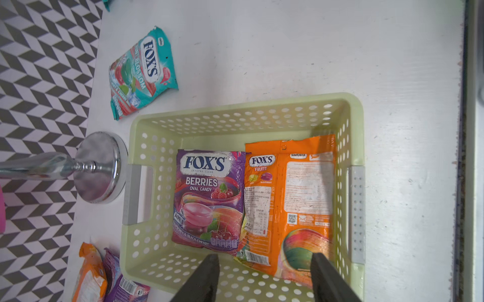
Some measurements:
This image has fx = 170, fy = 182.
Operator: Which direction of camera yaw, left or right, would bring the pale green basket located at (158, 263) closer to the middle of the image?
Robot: left
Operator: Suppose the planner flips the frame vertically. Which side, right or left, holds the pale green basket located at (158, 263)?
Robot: left
